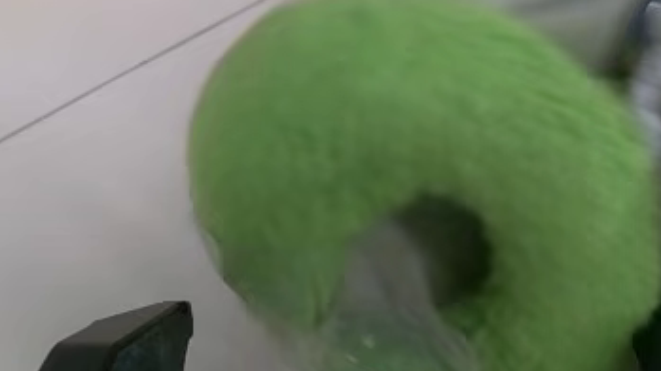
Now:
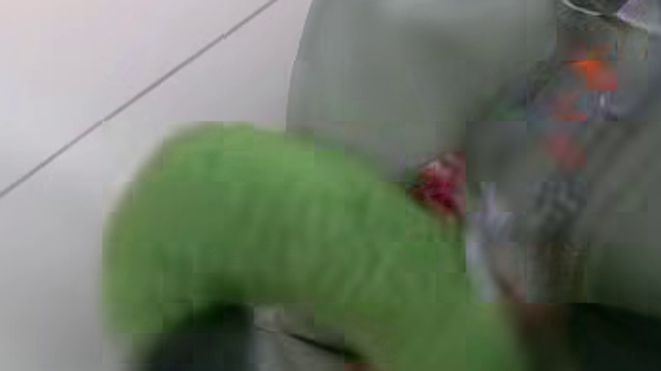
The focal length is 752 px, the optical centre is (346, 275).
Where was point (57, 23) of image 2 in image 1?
out of view
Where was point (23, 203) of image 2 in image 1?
[43, 138]
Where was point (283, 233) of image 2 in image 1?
moved
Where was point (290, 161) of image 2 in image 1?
moved
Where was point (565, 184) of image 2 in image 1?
moved
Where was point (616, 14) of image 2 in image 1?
moved
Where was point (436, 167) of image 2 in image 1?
moved
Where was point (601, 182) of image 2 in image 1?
moved
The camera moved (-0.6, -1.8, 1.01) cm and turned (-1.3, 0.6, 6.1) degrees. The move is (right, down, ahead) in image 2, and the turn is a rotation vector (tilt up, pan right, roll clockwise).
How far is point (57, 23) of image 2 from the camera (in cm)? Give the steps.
In image 1: out of view, so can't triangulate
Depth ≈ 29.6 cm
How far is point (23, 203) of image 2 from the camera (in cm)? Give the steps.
In image 1: (43, 138)
Lens distortion: small
With the camera's turn undone = (43, 138) rotated by (1.3, -0.6, -6.1) degrees = (19, 153)
Disparity in y = 153 − 203 = -50 px
Pixels from centre = 153 − 275 = -122 px
Depth = (focal length × move down − pixels from centre × move ahead) ÷ disparity = (752 × (-1.8) − (-122) × 1.01) ÷ (-50) = (-1353.6 − (-123.22)) ÷ (-50) = -1230.38 ÷ (-50) = 24.6 cm
